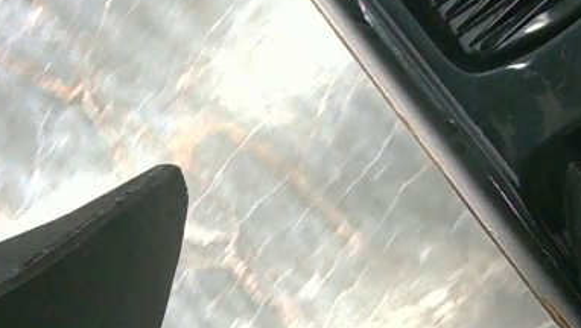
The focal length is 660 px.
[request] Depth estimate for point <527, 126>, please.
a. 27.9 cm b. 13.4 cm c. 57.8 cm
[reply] b
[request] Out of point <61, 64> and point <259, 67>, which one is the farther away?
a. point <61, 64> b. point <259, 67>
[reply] a
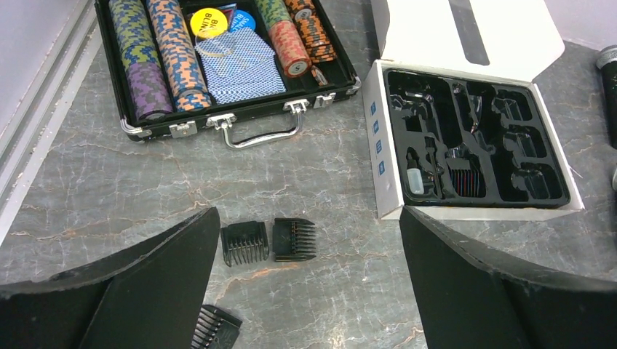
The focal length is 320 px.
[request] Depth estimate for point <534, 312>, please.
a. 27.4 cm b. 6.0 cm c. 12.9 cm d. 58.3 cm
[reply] b
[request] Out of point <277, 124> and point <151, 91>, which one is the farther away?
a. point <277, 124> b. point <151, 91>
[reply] a
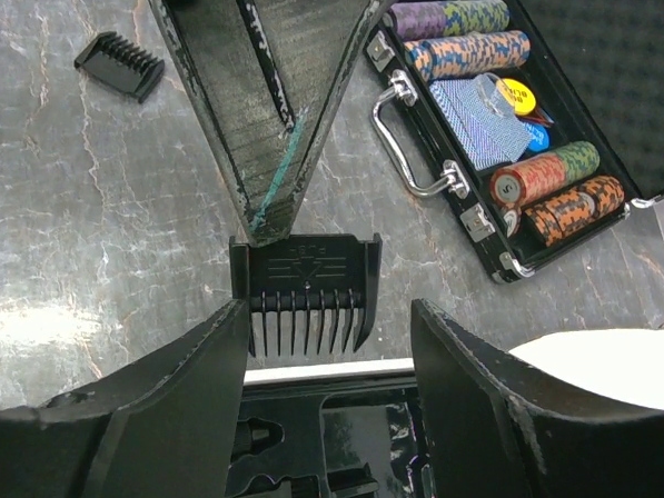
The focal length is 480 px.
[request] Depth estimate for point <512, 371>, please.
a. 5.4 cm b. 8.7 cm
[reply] b
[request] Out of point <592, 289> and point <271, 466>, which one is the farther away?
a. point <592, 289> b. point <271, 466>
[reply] a
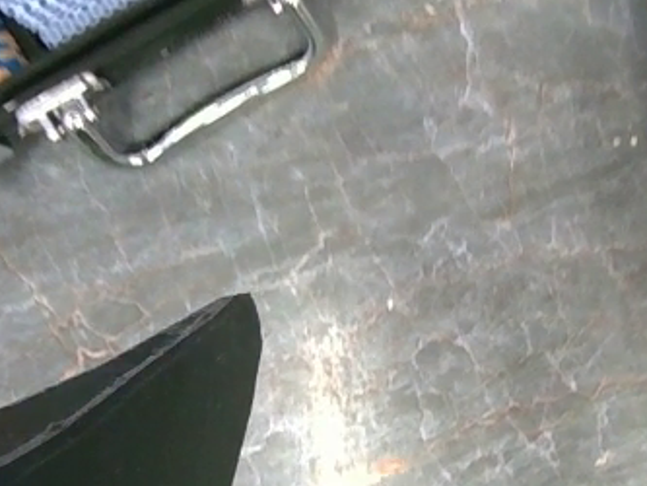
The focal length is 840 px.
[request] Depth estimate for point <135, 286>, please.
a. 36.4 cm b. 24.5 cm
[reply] a
